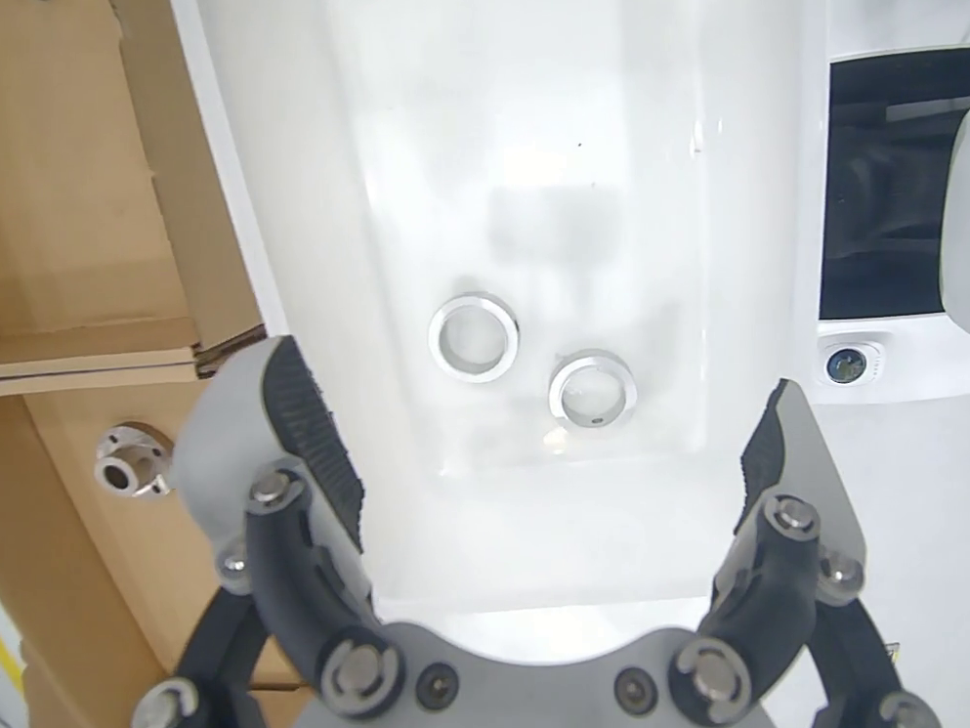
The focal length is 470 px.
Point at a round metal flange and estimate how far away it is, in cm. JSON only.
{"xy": [592, 393], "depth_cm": 26.9}
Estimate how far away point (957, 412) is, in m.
0.95
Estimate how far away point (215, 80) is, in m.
0.23
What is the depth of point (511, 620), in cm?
33.3
